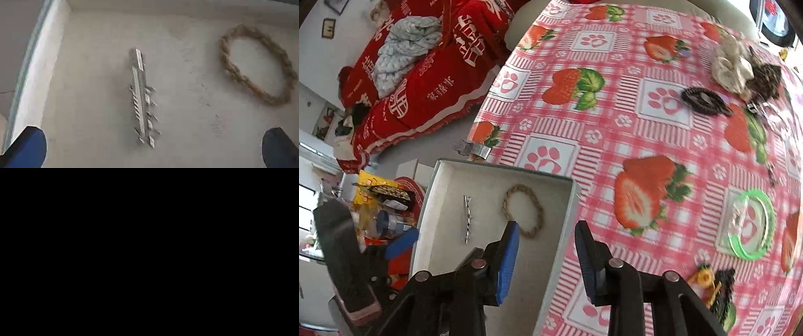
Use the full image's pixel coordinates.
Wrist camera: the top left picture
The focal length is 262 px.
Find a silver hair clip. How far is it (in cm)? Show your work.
Position in the image: (143, 99)
Opposite edges: (135, 48), (149, 146)
Apparent size = sqrt((149 - 135)^2 + (146 - 48)^2) = 99 px
Actual size: about 6.6 cm
Depth = focal length * actual size / apparent size = 262 * 6.6 / 99 = 17.5 cm
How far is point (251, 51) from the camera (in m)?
0.174
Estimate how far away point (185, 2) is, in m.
0.176
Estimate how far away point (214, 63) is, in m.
0.174
